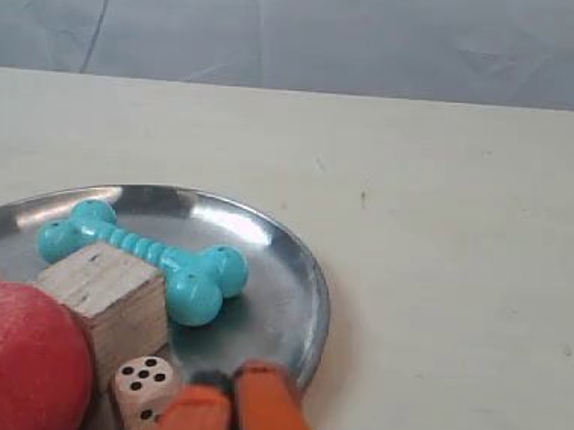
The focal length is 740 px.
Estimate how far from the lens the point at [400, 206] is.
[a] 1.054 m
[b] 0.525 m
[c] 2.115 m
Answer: b
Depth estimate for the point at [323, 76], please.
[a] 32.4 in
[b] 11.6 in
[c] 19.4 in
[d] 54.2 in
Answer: a
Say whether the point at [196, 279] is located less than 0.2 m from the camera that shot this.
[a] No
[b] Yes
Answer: a
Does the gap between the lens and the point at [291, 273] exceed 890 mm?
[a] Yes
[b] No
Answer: b
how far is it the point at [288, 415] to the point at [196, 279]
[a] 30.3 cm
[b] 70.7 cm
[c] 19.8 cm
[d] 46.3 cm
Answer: a
